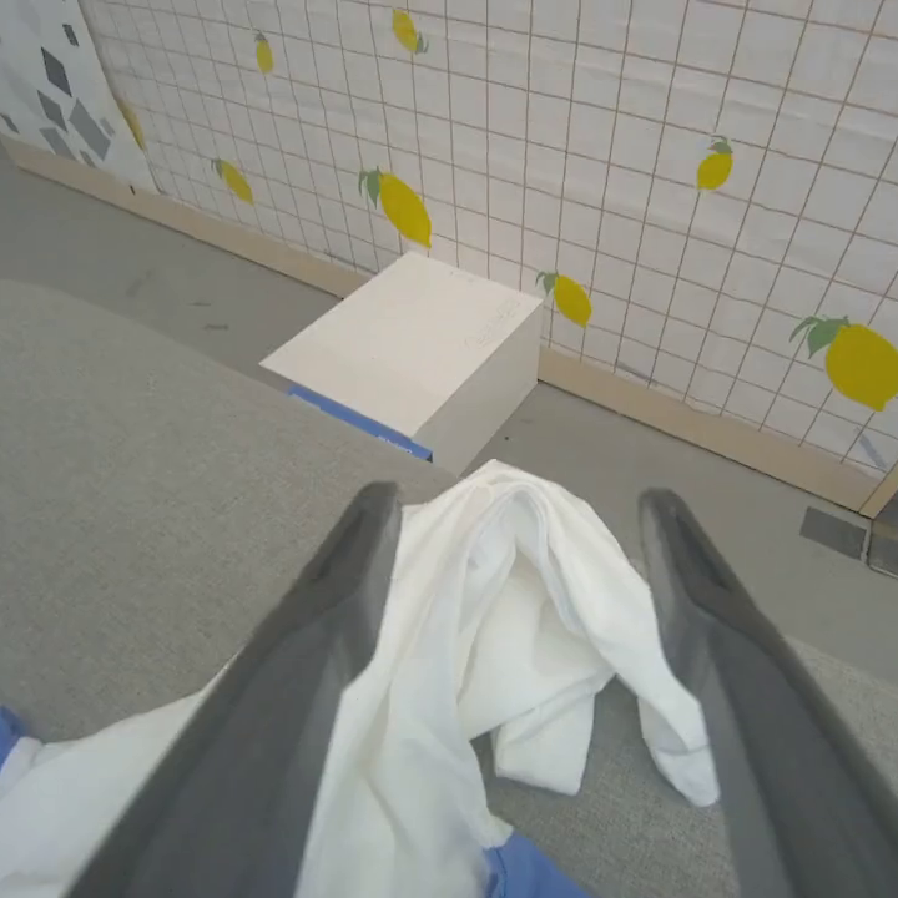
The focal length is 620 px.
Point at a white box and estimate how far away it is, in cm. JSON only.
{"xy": [408, 349], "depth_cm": 73.8}
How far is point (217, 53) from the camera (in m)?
0.82
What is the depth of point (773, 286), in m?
0.63
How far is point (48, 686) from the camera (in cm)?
24.0
